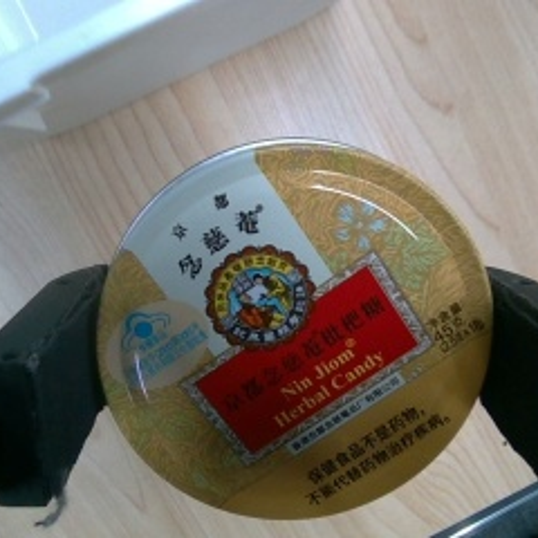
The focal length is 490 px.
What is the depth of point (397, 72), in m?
0.222
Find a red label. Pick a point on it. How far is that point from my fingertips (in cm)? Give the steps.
Where the fingertips would meet: pixel (286, 297), depth ≈ 11.2 cm
Red label: pixel (312, 375), depth ≈ 8.0 cm
Forward = object depth − fingertip depth = 8.0 − 11.2 = -3.2 cm
Right of the fingertips ≈ 0.2 cm
Down from the fingertips ≈ 1.1 cm
Distance = √(forward² + right² + down²) = √((-3.2)² + 0.2² + 1.1²) = 3.4 cm
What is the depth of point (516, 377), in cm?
8.0
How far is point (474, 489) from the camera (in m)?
0.274
